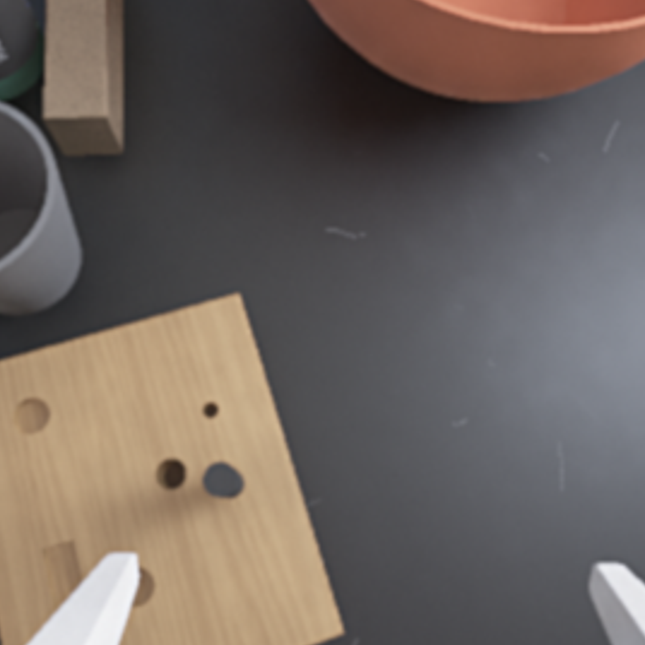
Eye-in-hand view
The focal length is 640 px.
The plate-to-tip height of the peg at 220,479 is 5.6 centimeters.
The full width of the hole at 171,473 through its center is 1.4 centimeters.
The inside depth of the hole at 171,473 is 2.3 centimeters.
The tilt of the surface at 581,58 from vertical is 5 degrees.
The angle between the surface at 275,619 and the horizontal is 0 degrees.
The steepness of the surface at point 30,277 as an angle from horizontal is 81 degrees.
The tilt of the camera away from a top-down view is 17 degrees.
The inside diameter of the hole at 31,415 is 1.6 centimeters.
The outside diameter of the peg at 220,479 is 1.3 centimeters.
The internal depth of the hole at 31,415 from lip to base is 0.5 centimeters.
